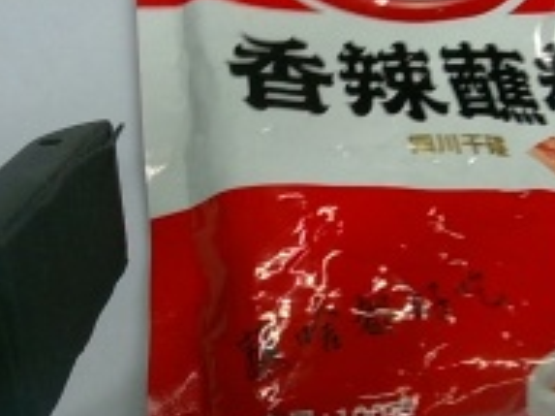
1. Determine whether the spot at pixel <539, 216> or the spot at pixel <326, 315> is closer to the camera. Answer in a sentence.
Between the spot at pixel <326, 315> and the spot at pixel <539, 216>, the nearer to the camera turns out to be the spot at pixel <326, 315>.
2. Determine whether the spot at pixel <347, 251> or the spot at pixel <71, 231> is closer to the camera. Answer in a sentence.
Between the spot at pixel <71, 231> and the spot at pixel <347, 251>, the nearer to the camera turns out to be the spot at pixel <71, 231>.
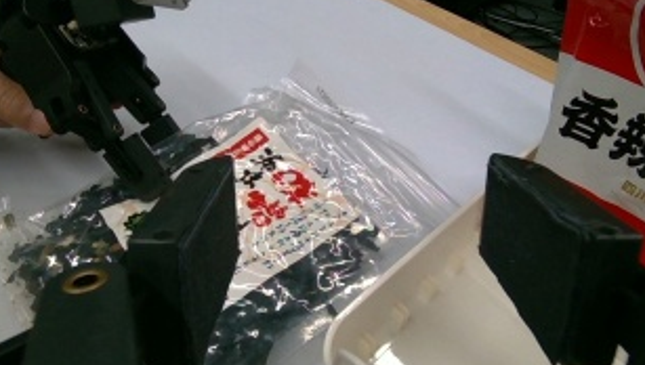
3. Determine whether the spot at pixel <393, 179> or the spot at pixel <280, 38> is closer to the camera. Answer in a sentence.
Between the spot at pixel <280, 38> and the spot at pixel <393, 179>, the nearer to the camera turns out to be the spot at pixel <393, 179>.
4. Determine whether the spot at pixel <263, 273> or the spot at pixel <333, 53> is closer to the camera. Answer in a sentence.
Between the spot at pixel <333, 53> and the spot at pixel <263, 273>, the nearer to the camera turns out to be the spot at pixel <263, 273>.
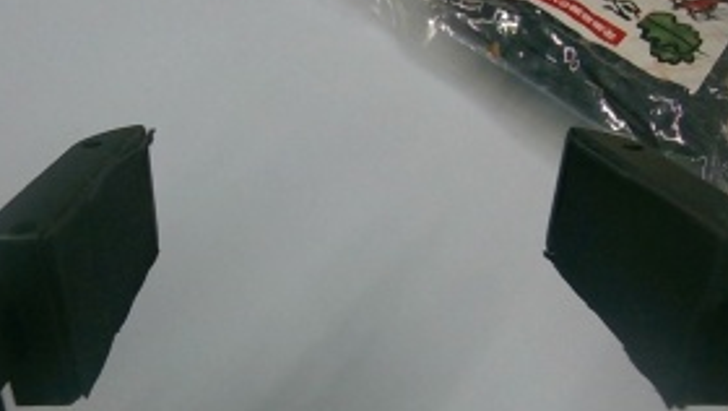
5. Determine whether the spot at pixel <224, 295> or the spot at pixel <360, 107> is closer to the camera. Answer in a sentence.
Between the spot at pixel <360, 107> and the spot at pixel <224, 295>, the nearer to the camera turns out to be the spot at pixel <224, 295>.
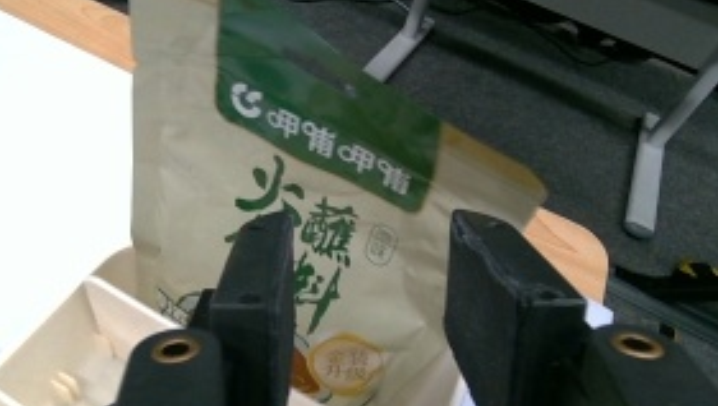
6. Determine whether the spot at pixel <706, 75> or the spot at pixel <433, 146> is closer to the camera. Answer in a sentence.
Between the spot at pixel <433, 146> and the spot at pixel <706, 75>, the nearer to the camera turns out to be the spot at pixel <433, 146>.
